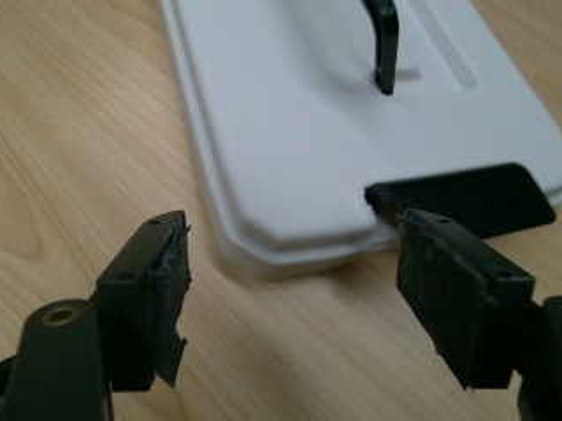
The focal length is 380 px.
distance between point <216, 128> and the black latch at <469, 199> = 0.103m
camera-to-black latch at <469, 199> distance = 0.152m
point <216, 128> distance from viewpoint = 0.150m
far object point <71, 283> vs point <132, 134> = Point <132, 134>
